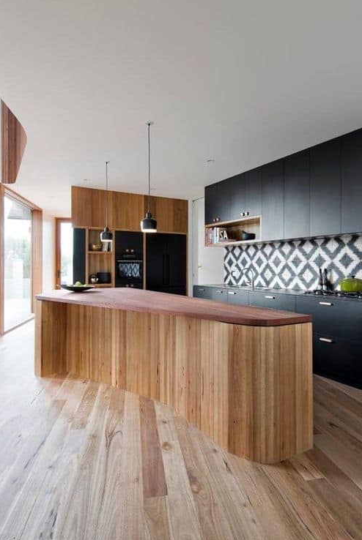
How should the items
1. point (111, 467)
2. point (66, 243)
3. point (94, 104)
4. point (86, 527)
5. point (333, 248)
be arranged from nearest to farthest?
point (86, 527) → point (111, 467) → point (94, 104) → point (333, 248) → point (66, 243)

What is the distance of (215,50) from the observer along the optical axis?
218 cm

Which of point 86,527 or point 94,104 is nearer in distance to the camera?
point 86,527

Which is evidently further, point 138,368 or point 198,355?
point 138,368

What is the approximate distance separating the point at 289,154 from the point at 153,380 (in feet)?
10.2

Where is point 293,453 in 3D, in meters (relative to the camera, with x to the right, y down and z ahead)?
(0.69, 1.13, 2.10)

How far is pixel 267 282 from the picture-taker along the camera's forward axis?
5.08m

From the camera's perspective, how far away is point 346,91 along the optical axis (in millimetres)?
2681

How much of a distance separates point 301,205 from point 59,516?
3.69m

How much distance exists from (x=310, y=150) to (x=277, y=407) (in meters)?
3.05

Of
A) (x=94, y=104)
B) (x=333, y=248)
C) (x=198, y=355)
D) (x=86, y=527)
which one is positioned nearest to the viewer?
(x=86, y=527)

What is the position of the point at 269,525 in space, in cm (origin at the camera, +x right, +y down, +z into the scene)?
(39, 114, 152)

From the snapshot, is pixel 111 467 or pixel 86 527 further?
pixel 111 467

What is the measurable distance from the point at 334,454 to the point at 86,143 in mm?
3711

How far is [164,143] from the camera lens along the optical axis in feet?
12.7

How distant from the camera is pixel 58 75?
246 centimetres

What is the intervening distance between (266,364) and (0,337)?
15.9 ft

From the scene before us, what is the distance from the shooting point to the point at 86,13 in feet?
6.14

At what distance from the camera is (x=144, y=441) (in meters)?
2.24

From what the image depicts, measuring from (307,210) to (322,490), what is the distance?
2.96m

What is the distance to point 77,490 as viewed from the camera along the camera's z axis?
1739 mm

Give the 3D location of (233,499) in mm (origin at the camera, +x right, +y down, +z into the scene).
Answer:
(260, 1138, 1690)

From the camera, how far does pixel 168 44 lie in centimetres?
212
